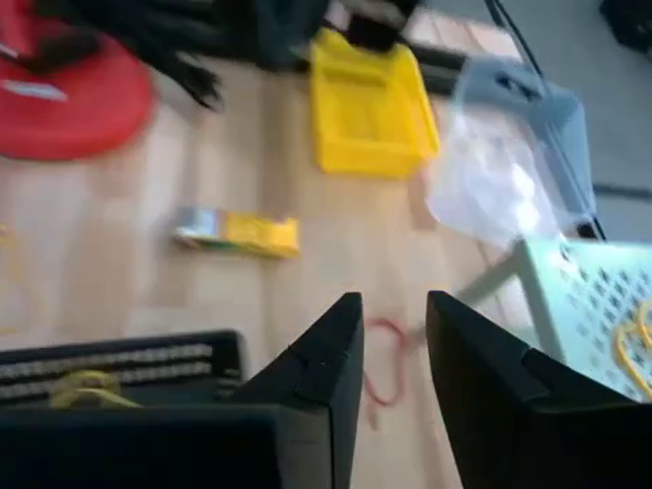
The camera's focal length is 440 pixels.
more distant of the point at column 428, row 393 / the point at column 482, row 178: the point at column 482, row 178
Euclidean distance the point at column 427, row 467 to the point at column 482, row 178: 30.5 centimetres
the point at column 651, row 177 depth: 200.0 centimetres
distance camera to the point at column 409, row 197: 43.9 centimetres
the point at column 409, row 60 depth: 46.6 centimetres
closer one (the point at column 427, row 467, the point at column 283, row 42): the point at column 283, row 42
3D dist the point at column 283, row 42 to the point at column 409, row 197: 23.2 centimetres
